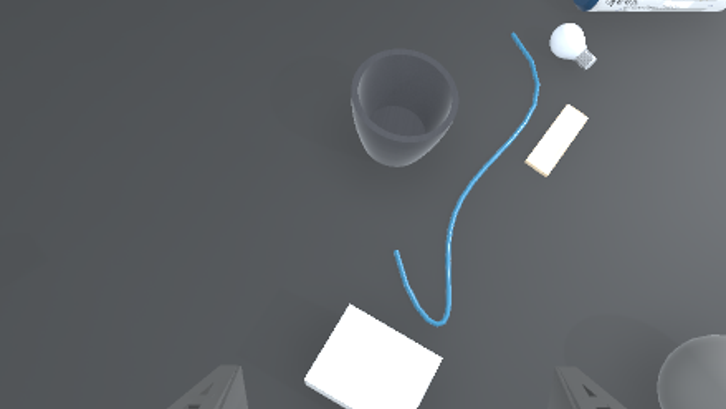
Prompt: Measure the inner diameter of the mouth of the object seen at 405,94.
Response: 0.06 metres

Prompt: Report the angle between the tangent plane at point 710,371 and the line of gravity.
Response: 40°

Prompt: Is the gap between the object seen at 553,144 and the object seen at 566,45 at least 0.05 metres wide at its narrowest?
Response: nope

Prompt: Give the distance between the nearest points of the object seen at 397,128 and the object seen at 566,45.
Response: 0.12 metres

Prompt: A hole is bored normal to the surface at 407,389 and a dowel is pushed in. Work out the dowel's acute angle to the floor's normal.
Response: 0°

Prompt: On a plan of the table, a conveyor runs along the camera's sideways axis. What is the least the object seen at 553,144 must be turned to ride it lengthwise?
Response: 52°

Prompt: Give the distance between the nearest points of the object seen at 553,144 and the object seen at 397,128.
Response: 0.07 metres

